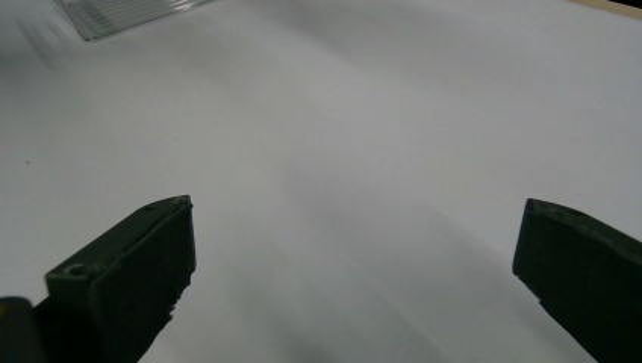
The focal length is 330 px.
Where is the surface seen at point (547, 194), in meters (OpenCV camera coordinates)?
(0.115, 0.006, 0.165)

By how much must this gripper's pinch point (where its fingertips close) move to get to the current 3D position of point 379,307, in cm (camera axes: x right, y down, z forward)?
(1.5, 4.3, 2.1)

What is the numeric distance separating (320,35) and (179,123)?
141mm

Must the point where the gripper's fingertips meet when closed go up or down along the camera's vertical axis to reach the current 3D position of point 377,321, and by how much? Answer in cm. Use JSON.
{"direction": "down", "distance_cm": 4.7}

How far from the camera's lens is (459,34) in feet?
0.893

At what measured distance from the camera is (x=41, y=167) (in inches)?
7.45

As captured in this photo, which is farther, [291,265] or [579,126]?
[579,126]

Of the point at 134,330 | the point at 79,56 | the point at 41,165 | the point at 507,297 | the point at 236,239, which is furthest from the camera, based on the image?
the point at 79,56

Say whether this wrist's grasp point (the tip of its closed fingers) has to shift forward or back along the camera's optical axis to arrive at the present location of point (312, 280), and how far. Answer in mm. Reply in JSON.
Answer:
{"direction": "forward", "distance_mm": 29}

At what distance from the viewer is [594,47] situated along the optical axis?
0.252 metres

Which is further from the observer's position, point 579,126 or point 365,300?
point 579,126

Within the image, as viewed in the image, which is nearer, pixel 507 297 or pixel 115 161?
pixel 507 297

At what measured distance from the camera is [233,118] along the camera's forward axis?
211mm

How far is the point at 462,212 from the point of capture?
0.161m

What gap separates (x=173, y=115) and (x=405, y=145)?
149 mm

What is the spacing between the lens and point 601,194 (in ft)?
0.539

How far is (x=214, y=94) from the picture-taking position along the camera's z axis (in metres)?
0.228

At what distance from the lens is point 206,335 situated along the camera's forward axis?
0.422 ft

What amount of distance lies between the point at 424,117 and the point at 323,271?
120 mm

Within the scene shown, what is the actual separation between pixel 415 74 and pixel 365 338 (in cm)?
18.4

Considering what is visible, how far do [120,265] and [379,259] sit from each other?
108 mm

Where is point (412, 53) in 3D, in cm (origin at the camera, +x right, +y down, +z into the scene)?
(7.2, -10.1, 25.5)

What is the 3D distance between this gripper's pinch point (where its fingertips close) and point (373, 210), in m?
0.054

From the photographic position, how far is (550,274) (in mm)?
80

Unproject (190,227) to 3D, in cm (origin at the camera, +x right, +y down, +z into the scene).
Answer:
(-3.5, 1.2, 8.9)

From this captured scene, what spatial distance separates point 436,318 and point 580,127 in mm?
156

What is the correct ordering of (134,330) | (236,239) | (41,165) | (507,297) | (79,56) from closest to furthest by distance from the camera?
(134,330) < (507,297) < (236,239) < (41,165) < (79,56)
